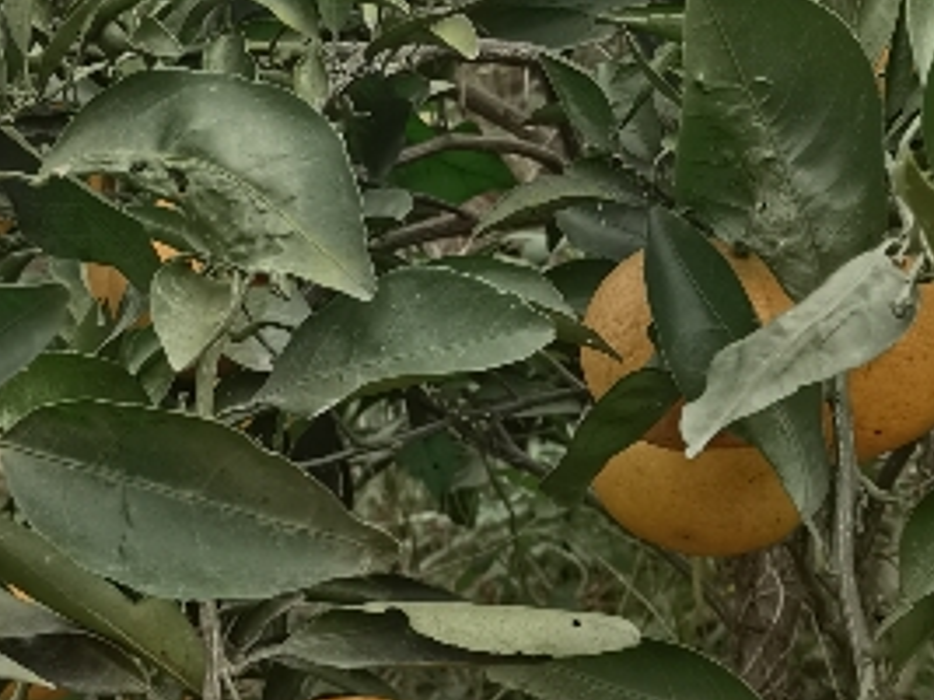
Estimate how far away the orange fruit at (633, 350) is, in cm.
77.1
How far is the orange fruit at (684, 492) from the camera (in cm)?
73.5
